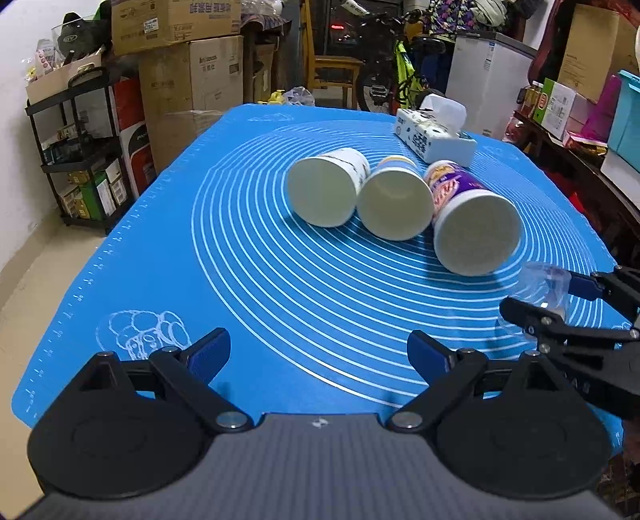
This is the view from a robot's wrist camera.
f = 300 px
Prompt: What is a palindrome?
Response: It is a word or phrase that reads the same forwards and backwards.

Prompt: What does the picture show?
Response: A black gripper faces three cups lying on their sides on a blue mat in a cluttered room.

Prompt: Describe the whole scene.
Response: A blue mat covers a work surface, with three cups on their sides, a tissue box and a clear plastic item on it. Black gripper parts reach in from the bottom and right. Behind are cardboard boxes, a black shelf rack, a wooden chair and a bicycle.

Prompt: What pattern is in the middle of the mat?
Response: White concentric circles

Prompt: Please tell me the depth of the spot at [147, 248] as seen from the camera. (in inches) Digits only.
Response: 9.8

